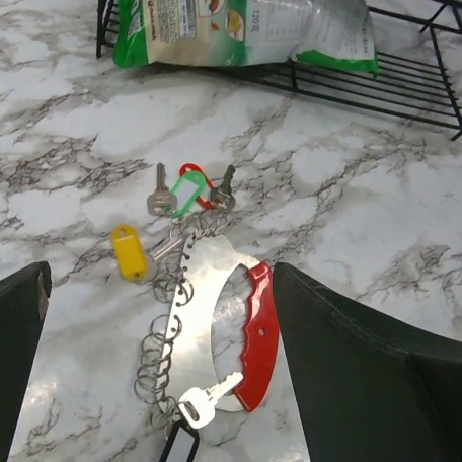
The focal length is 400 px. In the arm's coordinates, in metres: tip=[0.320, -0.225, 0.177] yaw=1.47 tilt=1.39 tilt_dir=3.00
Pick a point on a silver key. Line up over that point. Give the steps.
Silver key: pixel (198, 403)
Where the gripper would land: (120, 355)
Gap right in the picture: about 0.056 m
Gap up in the picture: about -0.031 m
Picture right, in the arm's axes = (cos(yaw), sin(yaw)) = (cos(1.47), sin(1.47)) = (0.101, 0.995)
Picture up, in the arm's axes = (-sin(yaw), cos(yaw)) = (-0.995, 0.101)
Move = gap right * picture right + gap up * picture up = 0.056 * (0.101, 0.995) + (-0.031) * (-0.995, 0.101) = (0.037, 0.053) m
Goal = tip + move = (0.320, -0.225) + (0.037, 0.053) = (0.357, -0.172) m
Distance to move = sqrt(0.037^2 + 0.053^2) = 0.065 m
Lined up before the move (within 0.02 m)? 0.065 >= 0.02, so no
